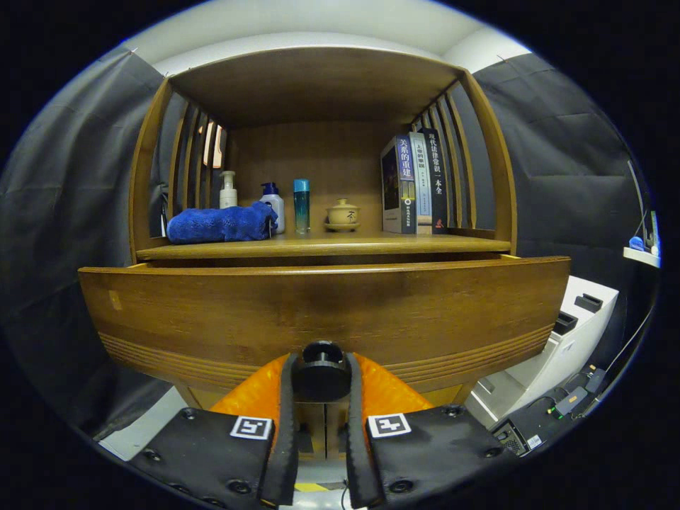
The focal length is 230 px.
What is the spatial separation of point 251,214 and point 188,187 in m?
0.202

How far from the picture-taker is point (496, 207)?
289 mm

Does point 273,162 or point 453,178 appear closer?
point 453,178

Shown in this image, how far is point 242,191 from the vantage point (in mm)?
585

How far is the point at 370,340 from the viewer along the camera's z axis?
0.170 m

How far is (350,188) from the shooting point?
1.992 feet

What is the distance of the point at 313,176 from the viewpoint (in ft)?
1.950

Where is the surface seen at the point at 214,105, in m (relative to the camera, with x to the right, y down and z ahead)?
(-0.286, -0.420, 0.379)

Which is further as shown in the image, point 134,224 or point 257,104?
point 257,104

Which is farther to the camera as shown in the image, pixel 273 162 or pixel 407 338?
pixel 273 162

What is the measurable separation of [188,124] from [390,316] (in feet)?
1.771

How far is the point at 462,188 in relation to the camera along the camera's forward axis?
411 millimetres

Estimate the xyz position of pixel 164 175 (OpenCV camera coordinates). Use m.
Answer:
(-0.867, -0.480, 0.853)

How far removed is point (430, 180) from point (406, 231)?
0.444 ft

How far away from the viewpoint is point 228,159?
55.7cm

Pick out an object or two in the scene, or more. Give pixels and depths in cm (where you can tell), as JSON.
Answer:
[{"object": "wooden drawer", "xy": [323, 312]}, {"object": "round dark knob", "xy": [321, 371], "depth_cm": 11.6}, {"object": "counter", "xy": [323, 246], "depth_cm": 25.8}]

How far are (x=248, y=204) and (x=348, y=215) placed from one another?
281mm

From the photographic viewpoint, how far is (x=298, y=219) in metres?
0.548
